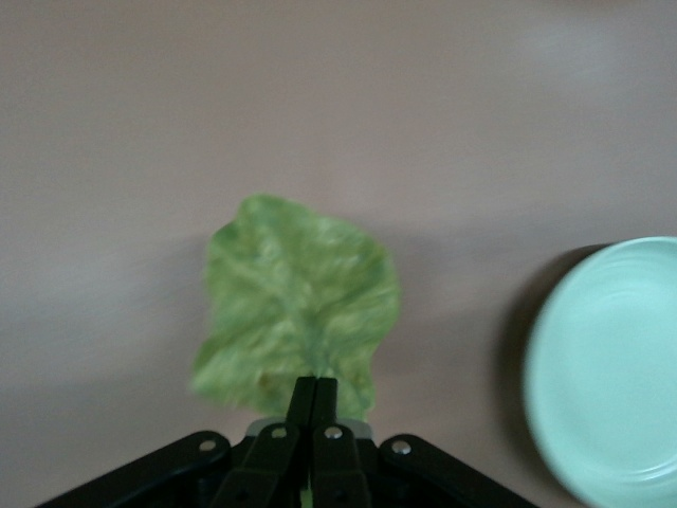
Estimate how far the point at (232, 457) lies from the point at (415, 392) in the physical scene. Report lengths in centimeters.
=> Roughly 19.3 cm.
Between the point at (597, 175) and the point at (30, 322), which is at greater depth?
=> The point at (597, 175).
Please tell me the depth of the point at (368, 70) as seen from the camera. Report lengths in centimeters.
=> Roughly 29.0 cm.
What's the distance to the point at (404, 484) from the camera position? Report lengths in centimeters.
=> Roughly 10.3 cm.
